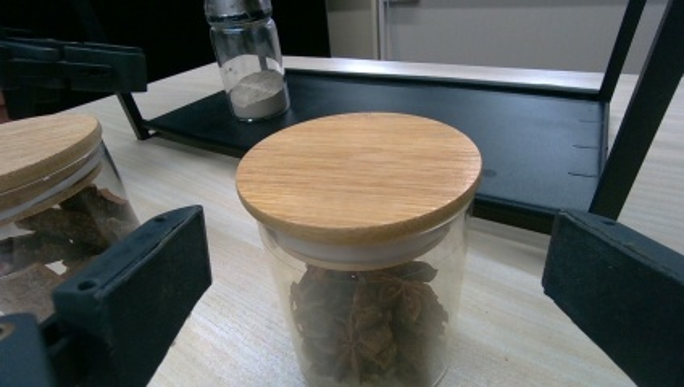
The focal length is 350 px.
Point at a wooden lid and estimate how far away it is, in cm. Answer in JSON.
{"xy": [360, 178], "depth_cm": 8.8}
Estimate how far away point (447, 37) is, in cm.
147.6
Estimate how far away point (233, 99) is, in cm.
33.1
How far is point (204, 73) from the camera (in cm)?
57.4
